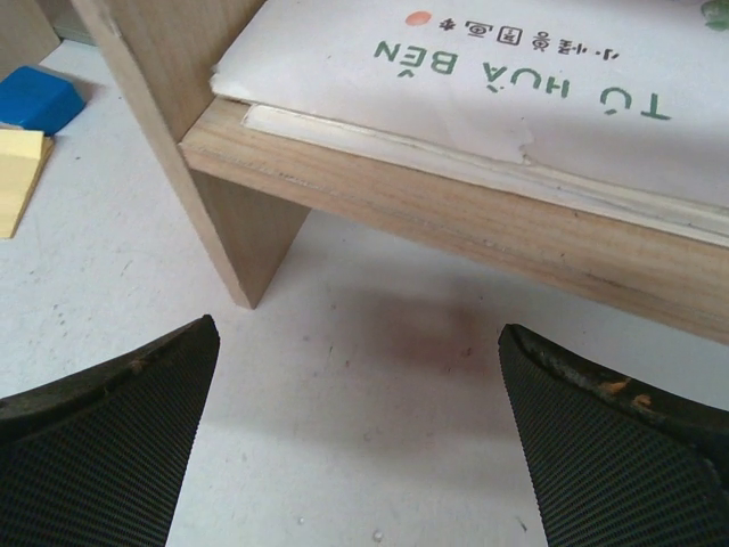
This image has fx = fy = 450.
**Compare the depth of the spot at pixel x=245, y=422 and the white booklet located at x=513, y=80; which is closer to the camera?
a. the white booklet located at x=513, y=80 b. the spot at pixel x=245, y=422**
a

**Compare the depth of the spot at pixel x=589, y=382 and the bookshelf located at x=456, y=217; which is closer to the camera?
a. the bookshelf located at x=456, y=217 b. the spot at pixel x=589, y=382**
b

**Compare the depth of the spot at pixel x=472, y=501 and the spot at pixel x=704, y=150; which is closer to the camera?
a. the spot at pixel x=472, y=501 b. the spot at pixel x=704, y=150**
b

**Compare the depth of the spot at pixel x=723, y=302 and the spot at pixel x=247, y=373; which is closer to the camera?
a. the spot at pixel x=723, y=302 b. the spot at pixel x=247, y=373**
a

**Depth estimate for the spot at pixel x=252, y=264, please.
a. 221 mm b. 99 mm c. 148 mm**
a

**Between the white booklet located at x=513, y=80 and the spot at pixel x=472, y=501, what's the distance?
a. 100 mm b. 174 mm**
b

